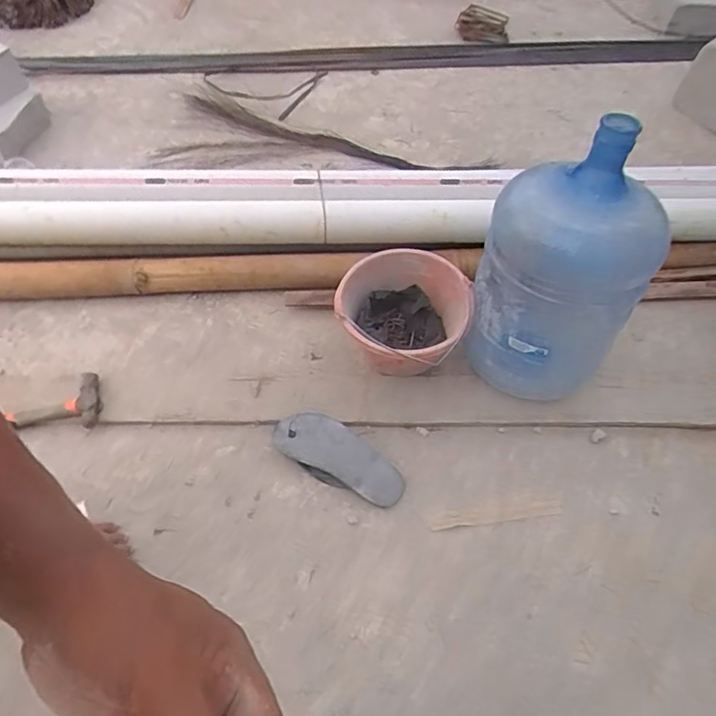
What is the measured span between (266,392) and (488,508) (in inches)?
19.02

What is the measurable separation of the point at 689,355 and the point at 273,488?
0.92m

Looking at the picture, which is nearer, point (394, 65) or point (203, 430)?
point (203, 430)

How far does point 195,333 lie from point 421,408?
0.53m

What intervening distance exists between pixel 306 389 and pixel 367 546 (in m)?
0.33

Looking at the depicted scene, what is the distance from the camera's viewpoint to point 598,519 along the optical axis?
1008mm

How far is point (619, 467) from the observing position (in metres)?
1.07

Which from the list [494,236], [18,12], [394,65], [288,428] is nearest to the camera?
[494,236]

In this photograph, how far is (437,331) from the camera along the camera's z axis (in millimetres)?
1171

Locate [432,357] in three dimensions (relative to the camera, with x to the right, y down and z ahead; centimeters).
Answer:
(13.4, -0.1, 100.3)

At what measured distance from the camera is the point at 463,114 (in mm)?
1724

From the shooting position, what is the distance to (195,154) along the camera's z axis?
5.417 ft

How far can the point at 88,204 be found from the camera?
4.078ft

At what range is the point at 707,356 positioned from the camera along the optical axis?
121.1 cm

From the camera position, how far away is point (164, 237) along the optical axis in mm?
1269

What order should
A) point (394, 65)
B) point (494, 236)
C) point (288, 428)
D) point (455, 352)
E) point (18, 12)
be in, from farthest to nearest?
1. point (18, 12)
2. point (394, 65)
3. point (455, 352)
4. point (288, 428)
5. point (494, 236)

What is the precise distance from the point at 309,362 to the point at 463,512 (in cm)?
43.3

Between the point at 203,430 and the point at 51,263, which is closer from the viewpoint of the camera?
the point at 203,430

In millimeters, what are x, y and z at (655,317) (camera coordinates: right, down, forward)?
(671, -91, 1265)

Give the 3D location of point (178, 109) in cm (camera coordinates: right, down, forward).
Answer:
(-58.9, -81.6, 184.2)

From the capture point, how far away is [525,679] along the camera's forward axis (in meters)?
0.86

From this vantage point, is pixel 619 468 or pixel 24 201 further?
pixel 24 201

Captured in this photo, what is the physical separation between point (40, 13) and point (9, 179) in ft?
4.49
